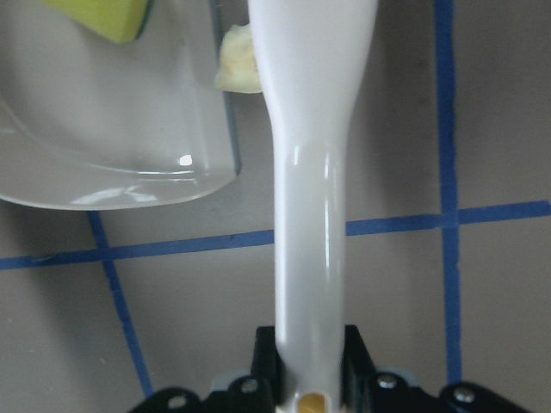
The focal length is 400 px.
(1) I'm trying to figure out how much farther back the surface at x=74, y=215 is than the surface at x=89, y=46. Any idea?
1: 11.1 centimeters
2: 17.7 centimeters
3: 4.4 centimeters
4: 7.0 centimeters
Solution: 3: 4.4 centimeters
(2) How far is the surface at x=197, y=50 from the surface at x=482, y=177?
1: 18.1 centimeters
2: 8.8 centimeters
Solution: 1: 18.1 centimeters
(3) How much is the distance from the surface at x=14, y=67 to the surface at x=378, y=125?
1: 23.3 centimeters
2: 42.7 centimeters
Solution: 1: 23.3 centimeters
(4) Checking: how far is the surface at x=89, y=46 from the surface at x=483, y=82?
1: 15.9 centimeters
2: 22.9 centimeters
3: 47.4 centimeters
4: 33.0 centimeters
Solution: 2: 22.9 centimeters
